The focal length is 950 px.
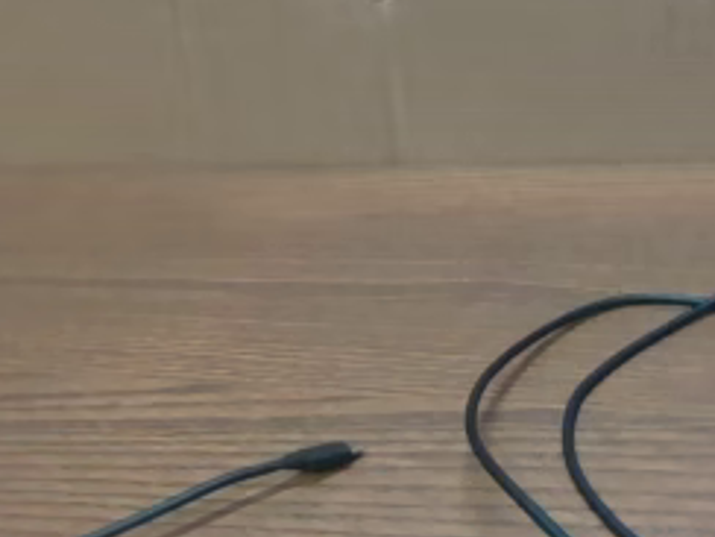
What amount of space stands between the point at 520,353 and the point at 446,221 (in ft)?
0.48

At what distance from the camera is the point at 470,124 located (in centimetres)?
63.4

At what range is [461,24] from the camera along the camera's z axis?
60.3 cm

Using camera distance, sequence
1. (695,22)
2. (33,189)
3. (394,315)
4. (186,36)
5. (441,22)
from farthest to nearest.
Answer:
(33,189)
(186,36)
(441,22)
(695,22)
(394,315)

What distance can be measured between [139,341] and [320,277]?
105mm

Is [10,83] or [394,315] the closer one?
[394,315]

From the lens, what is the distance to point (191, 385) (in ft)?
1.49

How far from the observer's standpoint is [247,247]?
57.6 centimetres

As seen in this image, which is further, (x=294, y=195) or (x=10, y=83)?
(x=10, y=83)

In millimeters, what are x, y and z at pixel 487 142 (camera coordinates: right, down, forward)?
(87, -85, 636)

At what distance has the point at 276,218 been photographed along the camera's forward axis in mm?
605

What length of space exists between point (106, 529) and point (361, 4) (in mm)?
377

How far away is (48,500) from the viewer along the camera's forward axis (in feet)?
1.30

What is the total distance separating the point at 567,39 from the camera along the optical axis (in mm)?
590

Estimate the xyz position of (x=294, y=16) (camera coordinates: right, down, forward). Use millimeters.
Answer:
(-43, -170, 629)

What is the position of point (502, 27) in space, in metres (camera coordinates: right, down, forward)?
(0.092, -0.153, 0.597)

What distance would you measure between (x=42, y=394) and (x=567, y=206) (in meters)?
0.32

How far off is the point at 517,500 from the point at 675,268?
0.649ft

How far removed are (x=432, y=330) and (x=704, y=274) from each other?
143mm

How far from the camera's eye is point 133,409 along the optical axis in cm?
44.4

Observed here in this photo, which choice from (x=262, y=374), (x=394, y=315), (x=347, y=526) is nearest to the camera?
(x=347, y=526)

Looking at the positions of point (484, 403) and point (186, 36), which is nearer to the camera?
point (484, 403)

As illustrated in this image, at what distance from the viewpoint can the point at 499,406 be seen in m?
0.41
